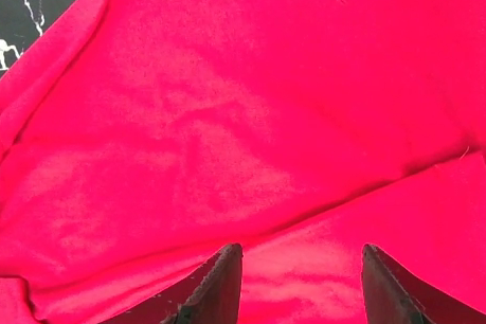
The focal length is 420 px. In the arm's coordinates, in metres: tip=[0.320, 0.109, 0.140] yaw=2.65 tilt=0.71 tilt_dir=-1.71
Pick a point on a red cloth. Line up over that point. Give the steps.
Red cloth: pixel (303, 101)
Spot straight below the gripper: (357, 190)
Error right in the picture ≈ -0.035 m
Error up in the picture ≈ 0.056 m
Picture right, in the arm's axes = (cos(yaw), sin(yaw)) = (cos(2.65), sin(2.65)) = (-0.882, 0.472)
Picture up, in the arm's axes = (-sin(yaw), cos(yaw)) = (-0.472, -0.882)
Move = error right * picture right + error up * picture up = -0.035 * (-0.882, 0.472) + 0.056 * (-0.472, -0.882) = (0.004, -0.066) m
Goal = tip + move = (0.320, 0.109) + (0.004, -0.066) = (0.324, 0.043) m
Length of the move = sqrt(0.004^2 + (-0.066)^2) = 0.066 m
Lined up to begin with (within 0.02 m)? 0.066 >= 0.02, so no
